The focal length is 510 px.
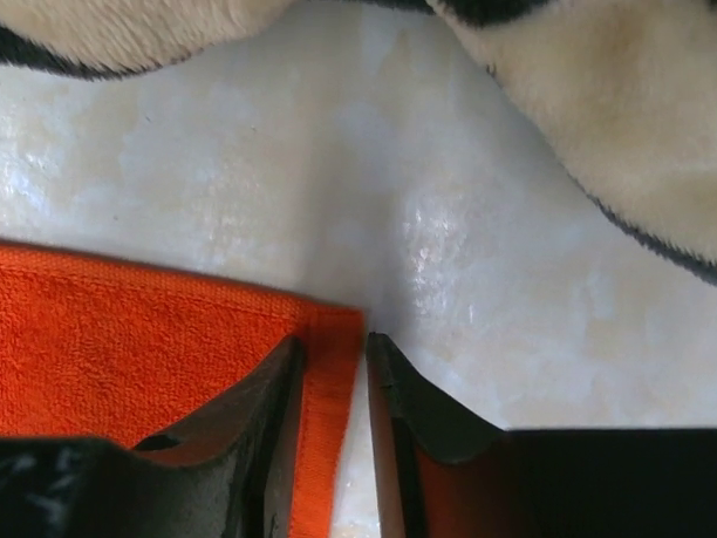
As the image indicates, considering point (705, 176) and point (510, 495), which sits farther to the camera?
point (705, 176)

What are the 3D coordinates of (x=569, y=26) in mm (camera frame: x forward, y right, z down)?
(71, 30, -34)

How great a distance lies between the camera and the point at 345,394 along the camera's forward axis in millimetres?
155

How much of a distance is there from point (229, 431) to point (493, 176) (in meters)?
0.10

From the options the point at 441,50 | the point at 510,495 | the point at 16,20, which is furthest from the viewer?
the point at 441,50

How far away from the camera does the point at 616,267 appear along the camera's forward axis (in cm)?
14.9

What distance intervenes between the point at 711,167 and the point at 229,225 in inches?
4.38

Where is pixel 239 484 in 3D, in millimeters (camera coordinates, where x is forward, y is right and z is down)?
(62, -15, 27)

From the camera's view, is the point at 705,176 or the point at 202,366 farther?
the point at 202,366

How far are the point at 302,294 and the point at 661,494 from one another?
0.399 ft

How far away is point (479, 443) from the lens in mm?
71

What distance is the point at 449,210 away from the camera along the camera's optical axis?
14.3 cm

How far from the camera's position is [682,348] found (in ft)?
0.51

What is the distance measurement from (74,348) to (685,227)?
0.15 m

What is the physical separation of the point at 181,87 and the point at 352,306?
0.249ft

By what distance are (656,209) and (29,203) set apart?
15.1 cm

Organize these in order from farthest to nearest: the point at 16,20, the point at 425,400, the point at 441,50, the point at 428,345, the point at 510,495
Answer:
the point at 428,345 > the point at 441,50 > the point at 425,400 > the point at 16,20 > the point at 510,495

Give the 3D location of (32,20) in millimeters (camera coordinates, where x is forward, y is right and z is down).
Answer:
(69, -45, -34)

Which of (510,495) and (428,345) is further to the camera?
(428,345)

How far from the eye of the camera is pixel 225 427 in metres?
0.08

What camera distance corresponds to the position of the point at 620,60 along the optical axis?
6.9 centimetres

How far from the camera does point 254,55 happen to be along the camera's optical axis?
0.13m

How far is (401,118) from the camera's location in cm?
13.7
